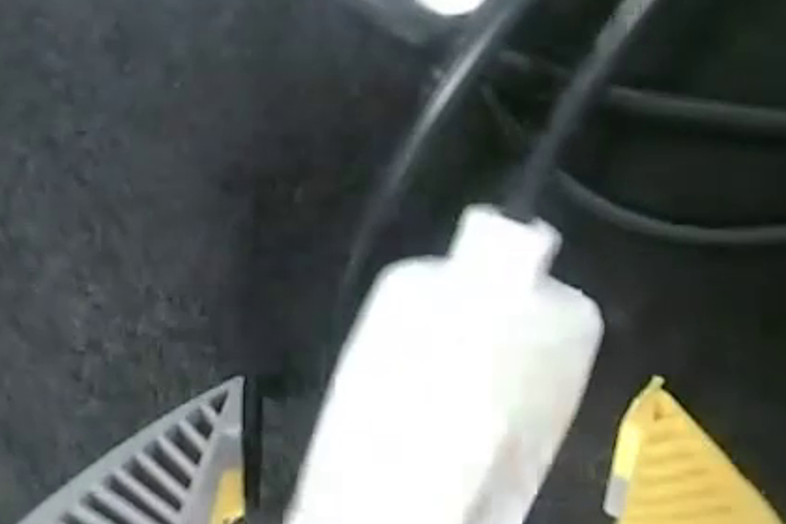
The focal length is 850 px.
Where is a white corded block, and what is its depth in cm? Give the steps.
Position in the image: (465, 369)
Opposite edges: (331, 388), (538, 488)
Apparent span = sqrt((538 - 331)**2 + (488 - 388)**2) = 230 px
Actual span ~ 2.7 cm
Depth = focal length * actual span / apparent span = 850 * 2.7 / 230 = 10.0 cm
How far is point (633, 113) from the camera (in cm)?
11.0
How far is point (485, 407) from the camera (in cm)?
9.2
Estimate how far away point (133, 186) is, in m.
0.117
